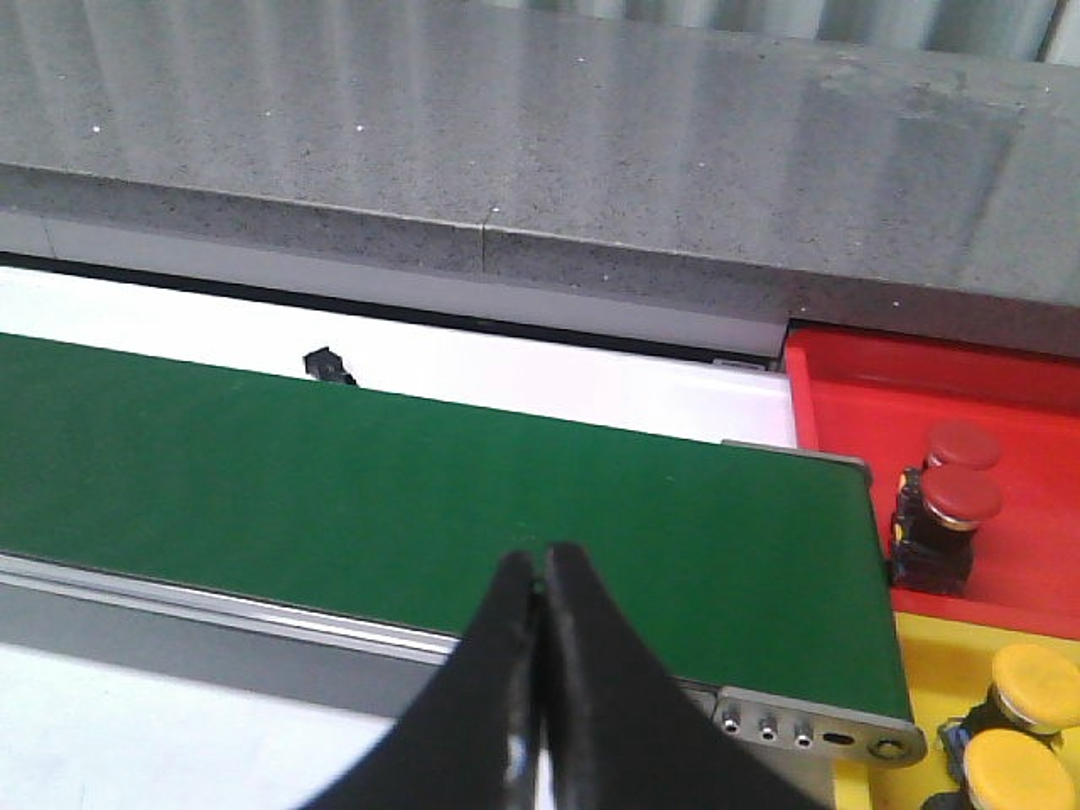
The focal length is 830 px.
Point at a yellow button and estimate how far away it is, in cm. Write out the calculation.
Location: (1015, 775)
Opposite edges: (964, 769), (1065, 769)
Size in the image = 1065 − 964 = 101 px
Real size ≈ 3.7 cm
Distance = focal length × real size ÷ size in the image = 830 × 3.7 ÷ 101 = 30.4 cm
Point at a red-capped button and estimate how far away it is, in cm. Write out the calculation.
Location: (962, 493)
Opposite edges: (923, 494), (999, 494)
Size in the image = 999 − 923 = 76 px
Real size ≈ 3.7 cm
Distance = focal length × real size ÷ size in the image = 830 × 3.7 ÷ 76 = 40.4 cm
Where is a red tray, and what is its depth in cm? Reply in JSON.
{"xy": [868, 392], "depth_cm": 60.9}
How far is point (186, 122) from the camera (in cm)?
70.3
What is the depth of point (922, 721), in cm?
40.2
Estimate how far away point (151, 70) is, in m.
0.80
